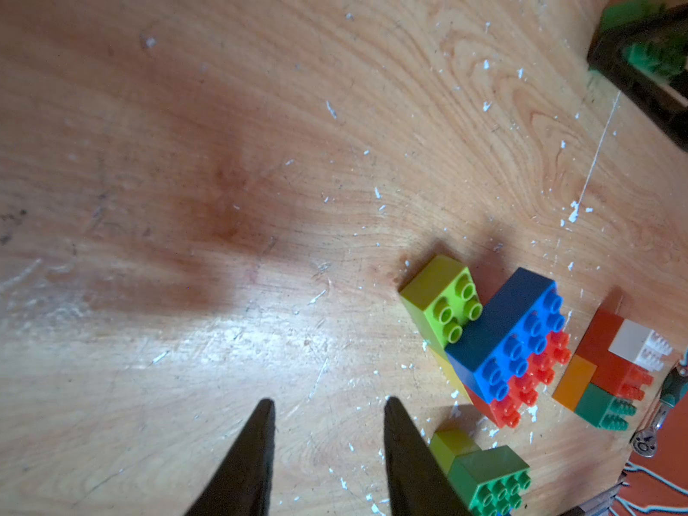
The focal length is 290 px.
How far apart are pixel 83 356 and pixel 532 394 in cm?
21.6

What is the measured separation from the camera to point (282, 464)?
0.156m

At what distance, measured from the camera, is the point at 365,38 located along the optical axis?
11.1cm

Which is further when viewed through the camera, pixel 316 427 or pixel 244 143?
pixel 316 427

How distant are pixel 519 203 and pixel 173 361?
0.673 feet

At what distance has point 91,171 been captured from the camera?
83mm

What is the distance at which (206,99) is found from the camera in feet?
0.300

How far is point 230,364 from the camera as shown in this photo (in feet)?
0.406

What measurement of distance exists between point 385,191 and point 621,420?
1.114ft

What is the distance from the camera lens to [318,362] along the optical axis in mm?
147

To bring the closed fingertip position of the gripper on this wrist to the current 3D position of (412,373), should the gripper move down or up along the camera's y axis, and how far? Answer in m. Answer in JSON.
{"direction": "down", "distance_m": 0.020}

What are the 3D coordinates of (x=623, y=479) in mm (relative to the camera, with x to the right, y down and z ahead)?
(550, 410, 611)

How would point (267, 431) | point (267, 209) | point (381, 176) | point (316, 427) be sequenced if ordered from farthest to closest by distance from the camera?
point (316, 427) > point (381, 176) > point (267, 209) > point (267, 431)

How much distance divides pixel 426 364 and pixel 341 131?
14.4 centimetres

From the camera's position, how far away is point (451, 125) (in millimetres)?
144

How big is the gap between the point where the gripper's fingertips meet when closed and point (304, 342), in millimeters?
46

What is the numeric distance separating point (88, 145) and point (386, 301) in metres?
0.136

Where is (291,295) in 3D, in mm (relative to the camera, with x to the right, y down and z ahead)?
(-24, 15, 128)

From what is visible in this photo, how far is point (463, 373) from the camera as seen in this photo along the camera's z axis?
15.9 cm

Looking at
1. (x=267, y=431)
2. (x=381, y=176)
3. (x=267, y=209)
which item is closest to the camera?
(x=267, y=431)

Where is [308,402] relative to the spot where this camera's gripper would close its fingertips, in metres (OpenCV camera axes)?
(-0.014, 0.022, 0.055)

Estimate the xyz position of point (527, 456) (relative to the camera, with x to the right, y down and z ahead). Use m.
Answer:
(0.193, 0.197, 0.322)

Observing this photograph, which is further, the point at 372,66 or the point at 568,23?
the point at 568,23

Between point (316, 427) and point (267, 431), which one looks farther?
point (316, 427)

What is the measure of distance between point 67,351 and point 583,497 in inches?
27.98

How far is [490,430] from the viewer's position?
260 mm

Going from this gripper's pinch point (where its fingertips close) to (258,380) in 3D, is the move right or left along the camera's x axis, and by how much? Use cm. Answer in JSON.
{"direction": "left", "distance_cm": 3.5}
